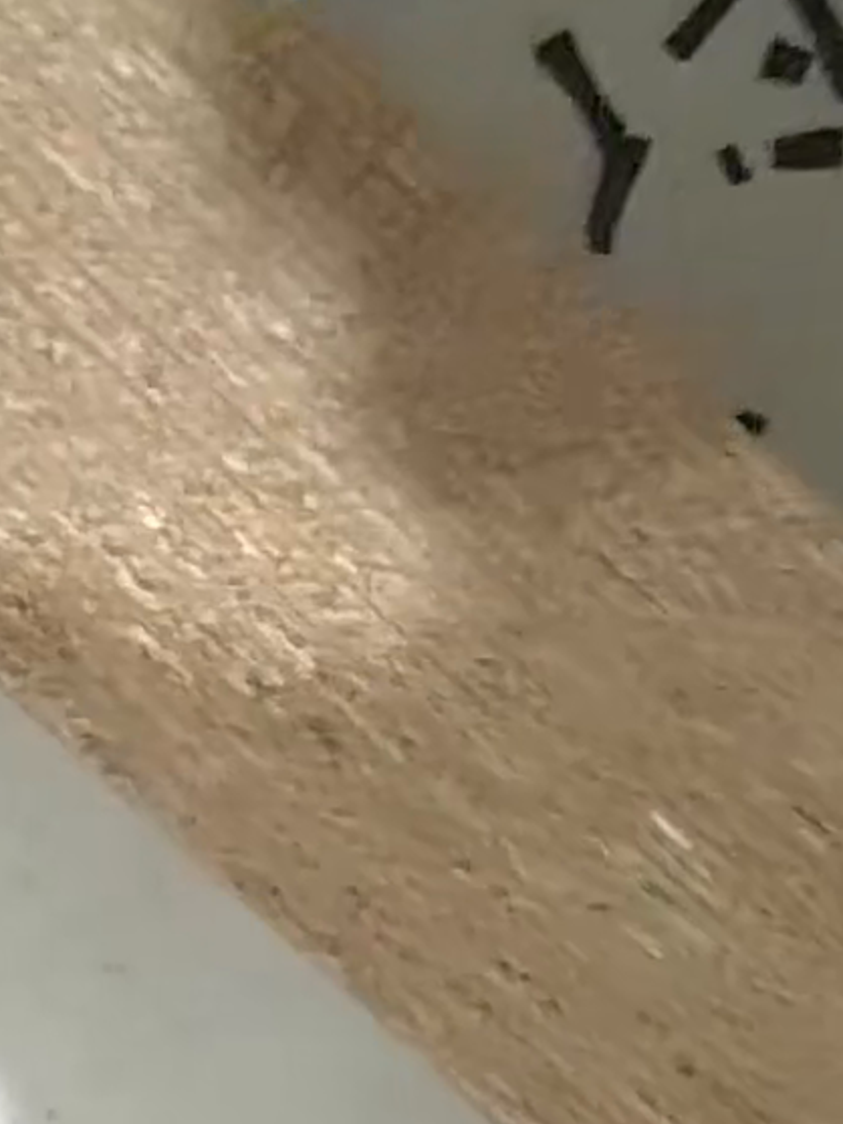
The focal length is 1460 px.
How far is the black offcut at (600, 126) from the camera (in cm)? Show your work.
Edges: (554, 32), (614, 249)
Physical size ≈ 6.5 cm
Size in pixels = √((614 - 554)² + (249 - 32)²) = 225 px
Distance = focal length × physical size / size in pixels = 1460 × 6.5 / 225 = 42.2 cm
